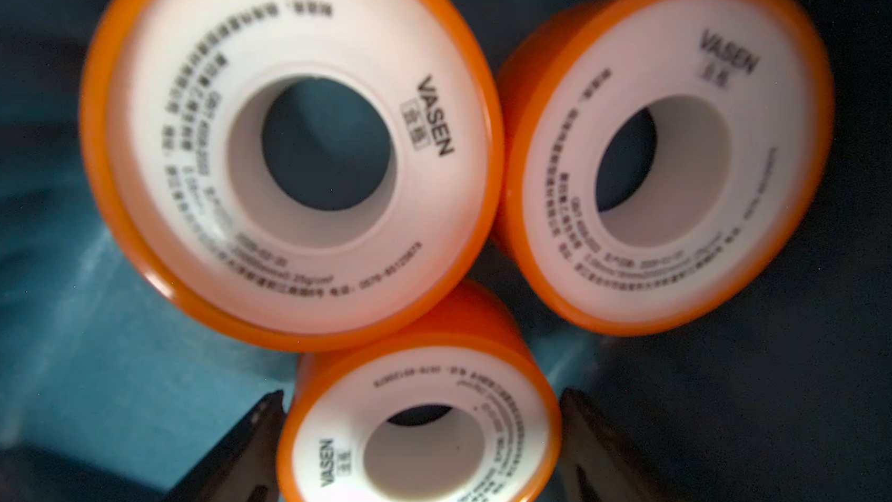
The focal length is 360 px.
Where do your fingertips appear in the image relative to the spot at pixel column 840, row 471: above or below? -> The fingertips appear above the spot at pixel column 840, row 471 in the image.
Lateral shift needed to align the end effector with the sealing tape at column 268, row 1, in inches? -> I'd say 1.0 inches left.
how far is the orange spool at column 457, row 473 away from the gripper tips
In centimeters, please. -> roughly 1.5 centimeters
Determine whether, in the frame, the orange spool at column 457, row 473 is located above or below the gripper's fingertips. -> In the frame, the orange spool at column 457, row 473 is below the gripper's fingertips.
